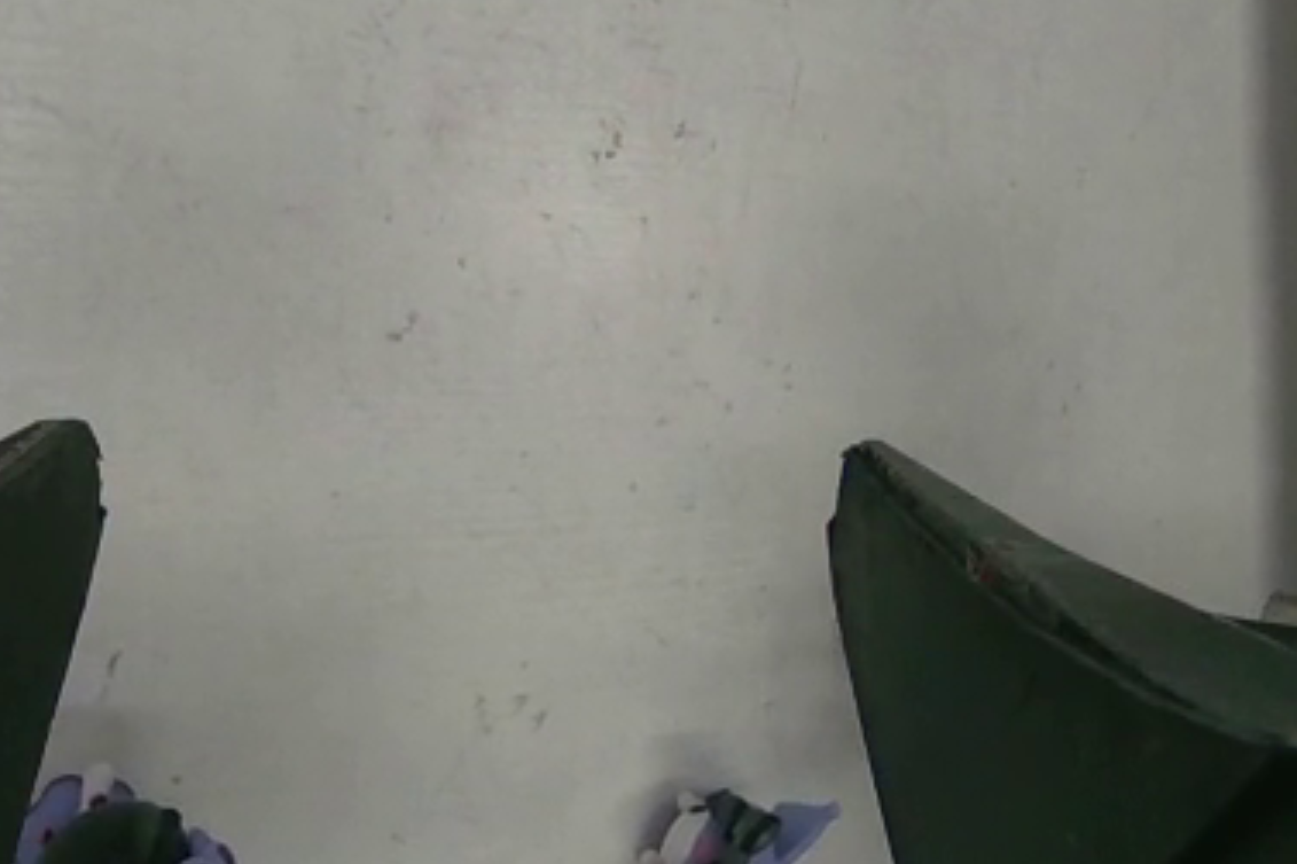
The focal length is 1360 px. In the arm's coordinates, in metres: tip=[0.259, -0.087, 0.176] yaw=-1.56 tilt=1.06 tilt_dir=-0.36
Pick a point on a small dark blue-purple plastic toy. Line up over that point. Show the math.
Small dark blue-purple plastic toy: at (731, 851)
Where the gripper would land: (67, 422)
Gap right in the image: about 0.160 m
Gap up in the image: about -0.108 m
Image right, in the arm's axes = (cos(yaw), sin(yaw)) = (cos(-1.56), sin(-1.56)) = (0.011, -1.000)
Image up, in the arm's axes = (-sin(yaw), cos(yaw)) = (1.000, 0.011)
Move = gap right * image right + gap up * image up = 0.160 * (0.011, -1.000) + (-0.108) * (1.000, 0.011) = (-0.106, -0.161) m
Goal = tip + move = (0.259, -0.087) + (-0.106, -0.161) = (0.153, -0.248) m
Length of the move = sqrt((-0.106)^2 + (-0.161)^2) = 0.193 m
Lined up to begin with (within 0.02 m)? 0.193 >= 0.02, so no
